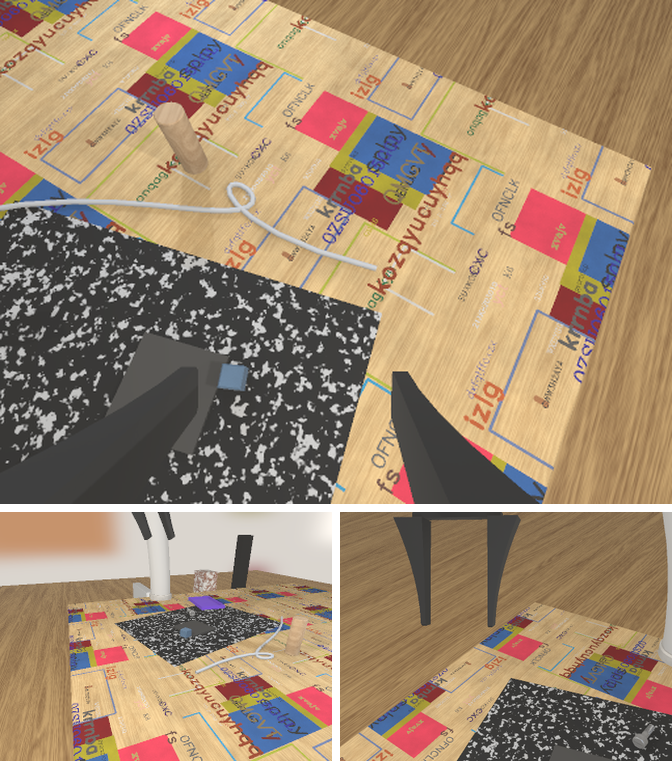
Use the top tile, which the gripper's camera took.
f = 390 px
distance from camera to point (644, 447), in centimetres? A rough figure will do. 92
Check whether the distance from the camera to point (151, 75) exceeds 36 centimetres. Yes
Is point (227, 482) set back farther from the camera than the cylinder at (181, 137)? No
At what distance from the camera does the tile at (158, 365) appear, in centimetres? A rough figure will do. 35
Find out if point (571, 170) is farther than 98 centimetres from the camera No
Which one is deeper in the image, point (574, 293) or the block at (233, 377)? point (574, 293)
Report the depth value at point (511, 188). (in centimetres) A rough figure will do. 44
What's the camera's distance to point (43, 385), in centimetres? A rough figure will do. 35
